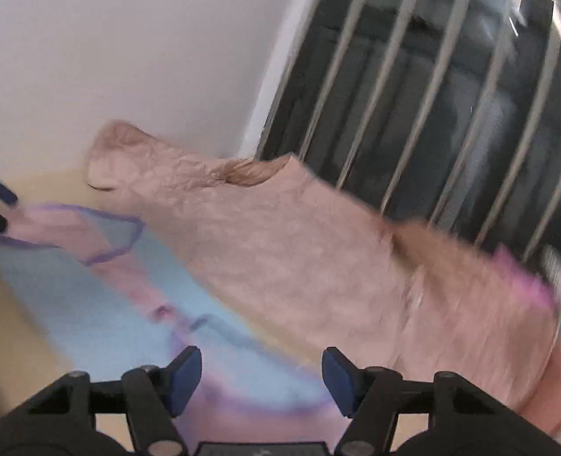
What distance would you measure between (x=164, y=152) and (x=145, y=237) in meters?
0.426

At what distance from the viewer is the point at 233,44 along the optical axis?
0.830m

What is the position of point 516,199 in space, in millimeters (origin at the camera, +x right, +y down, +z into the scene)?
(593, -97, 668)

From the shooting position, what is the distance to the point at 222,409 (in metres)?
0.228

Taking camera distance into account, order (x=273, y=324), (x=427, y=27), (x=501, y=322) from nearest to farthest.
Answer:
(x=273, y=324) → (x=501, y=322) → (x=427, y=27)

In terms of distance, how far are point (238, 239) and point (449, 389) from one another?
0.453 m

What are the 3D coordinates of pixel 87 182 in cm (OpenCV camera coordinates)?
(-36.7, -10.0, 54.7)

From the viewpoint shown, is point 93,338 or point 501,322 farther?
point 501,322

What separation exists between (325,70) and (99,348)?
92.1 cm

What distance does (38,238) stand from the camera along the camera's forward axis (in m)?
0.341

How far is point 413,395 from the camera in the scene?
0.075m

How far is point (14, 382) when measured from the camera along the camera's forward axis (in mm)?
167

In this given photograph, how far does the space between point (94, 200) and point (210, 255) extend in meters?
0.241

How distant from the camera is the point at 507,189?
66.1cm

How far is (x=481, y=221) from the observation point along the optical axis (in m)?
0.755

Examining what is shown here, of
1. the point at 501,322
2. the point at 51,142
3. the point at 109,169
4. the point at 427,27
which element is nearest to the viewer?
the point at 501,322

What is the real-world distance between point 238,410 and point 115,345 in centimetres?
11.9

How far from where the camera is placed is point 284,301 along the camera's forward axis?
0.399 meters

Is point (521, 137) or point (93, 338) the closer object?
point (93, 338)

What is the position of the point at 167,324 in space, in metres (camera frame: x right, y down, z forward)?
(-0.108, 0.090, 0.288)

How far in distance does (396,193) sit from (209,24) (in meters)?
0.665

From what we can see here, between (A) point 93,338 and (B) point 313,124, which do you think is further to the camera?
(B) point 313,124

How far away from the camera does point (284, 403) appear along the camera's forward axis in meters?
0.254
